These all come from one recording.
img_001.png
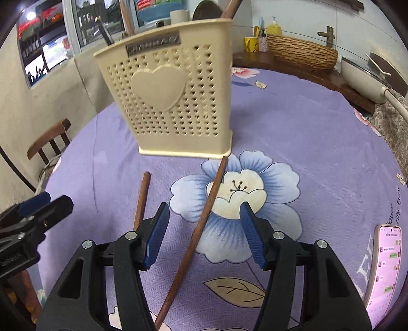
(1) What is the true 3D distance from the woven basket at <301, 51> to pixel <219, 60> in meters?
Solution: 0.628
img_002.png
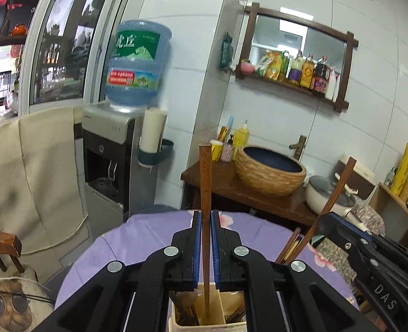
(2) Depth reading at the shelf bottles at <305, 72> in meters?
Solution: 0.832
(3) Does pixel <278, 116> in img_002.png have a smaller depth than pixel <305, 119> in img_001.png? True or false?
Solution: false
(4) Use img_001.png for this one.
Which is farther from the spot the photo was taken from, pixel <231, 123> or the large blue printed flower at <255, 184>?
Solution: pixel <231, 123>
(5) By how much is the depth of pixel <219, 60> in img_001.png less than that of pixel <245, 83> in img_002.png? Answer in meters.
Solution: 0.956
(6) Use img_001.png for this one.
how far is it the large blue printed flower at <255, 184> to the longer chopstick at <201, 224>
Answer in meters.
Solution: 0.072
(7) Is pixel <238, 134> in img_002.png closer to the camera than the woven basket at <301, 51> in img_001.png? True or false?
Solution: false
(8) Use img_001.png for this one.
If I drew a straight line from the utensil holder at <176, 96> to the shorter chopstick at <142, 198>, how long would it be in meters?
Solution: 0.113
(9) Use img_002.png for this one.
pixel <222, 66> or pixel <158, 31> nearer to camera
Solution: pixel <158, 31>
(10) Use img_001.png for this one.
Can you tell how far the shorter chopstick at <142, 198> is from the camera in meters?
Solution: 0.163
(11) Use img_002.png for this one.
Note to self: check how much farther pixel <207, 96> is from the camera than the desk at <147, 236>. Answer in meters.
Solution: 0.410
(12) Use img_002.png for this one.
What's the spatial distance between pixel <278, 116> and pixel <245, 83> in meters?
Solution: 0.291
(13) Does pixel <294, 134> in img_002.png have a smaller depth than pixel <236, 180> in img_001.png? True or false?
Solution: false
